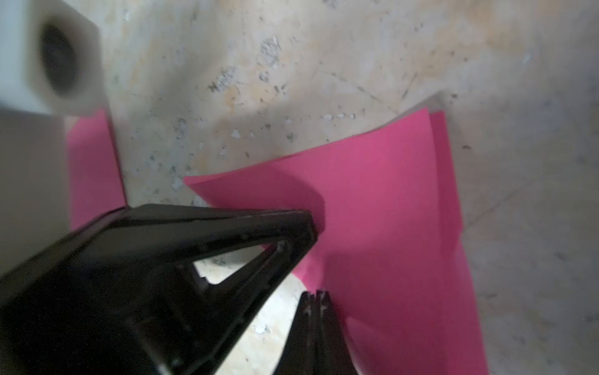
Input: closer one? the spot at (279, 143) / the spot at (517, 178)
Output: That's the spot at (517, 178).
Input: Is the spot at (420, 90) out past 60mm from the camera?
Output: yes
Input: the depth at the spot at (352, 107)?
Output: It's 95mm away.
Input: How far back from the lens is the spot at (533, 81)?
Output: Looks like 67mm.
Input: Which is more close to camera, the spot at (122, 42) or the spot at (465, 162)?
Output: The spot at (465, 162), I think.
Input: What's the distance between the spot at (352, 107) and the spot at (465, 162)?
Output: Approximately 49mm.
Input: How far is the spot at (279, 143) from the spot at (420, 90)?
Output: Best guess: 70mm.
